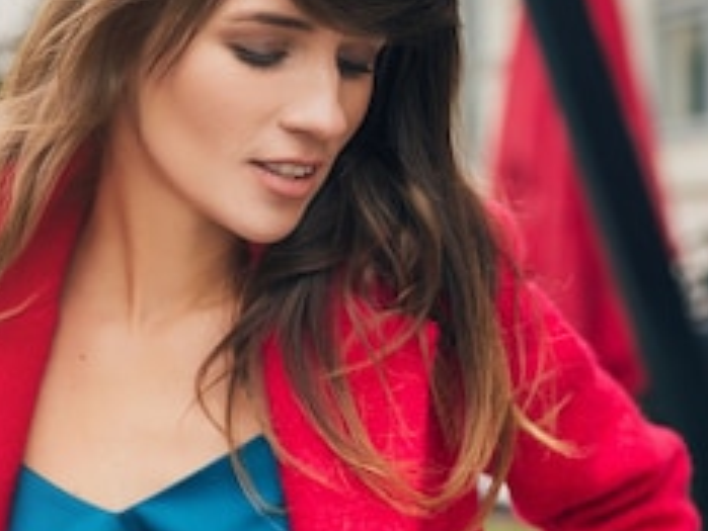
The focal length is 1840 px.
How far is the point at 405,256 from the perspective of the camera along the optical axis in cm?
173

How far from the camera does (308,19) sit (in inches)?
63.4

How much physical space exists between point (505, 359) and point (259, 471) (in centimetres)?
24

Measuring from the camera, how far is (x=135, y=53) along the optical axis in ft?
5.53

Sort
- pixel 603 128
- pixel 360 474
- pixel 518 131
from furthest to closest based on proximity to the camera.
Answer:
pixel 518 131
pixel 603 128
pixel 360 474

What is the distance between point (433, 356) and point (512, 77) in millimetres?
4814

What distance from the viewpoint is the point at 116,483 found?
1.63 metres

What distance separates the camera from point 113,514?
1.60m

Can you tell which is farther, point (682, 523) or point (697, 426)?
point (697, 426)

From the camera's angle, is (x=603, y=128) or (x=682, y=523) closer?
(x=682, y=523)

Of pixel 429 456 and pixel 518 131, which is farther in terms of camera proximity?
pixel 518 131

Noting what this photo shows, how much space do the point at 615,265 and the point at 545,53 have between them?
1.38ft

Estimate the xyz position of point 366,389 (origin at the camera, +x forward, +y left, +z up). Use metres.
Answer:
(1.65, -0.01, -0.11)

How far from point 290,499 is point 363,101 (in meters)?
0.36

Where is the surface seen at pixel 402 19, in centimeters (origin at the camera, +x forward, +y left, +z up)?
(166, -4, 22)

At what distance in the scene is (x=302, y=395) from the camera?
1.64 metres

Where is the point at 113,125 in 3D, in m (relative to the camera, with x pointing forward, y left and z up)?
(1.79, 0.23, 0.14)

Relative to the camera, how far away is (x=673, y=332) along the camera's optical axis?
351cm

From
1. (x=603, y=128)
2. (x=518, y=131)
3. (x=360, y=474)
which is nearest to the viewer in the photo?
(x=360, y=474)

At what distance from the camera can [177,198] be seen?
1760 mm

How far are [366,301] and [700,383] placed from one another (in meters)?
1.92

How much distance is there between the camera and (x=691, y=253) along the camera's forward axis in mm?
9413

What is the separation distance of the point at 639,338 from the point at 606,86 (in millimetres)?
477
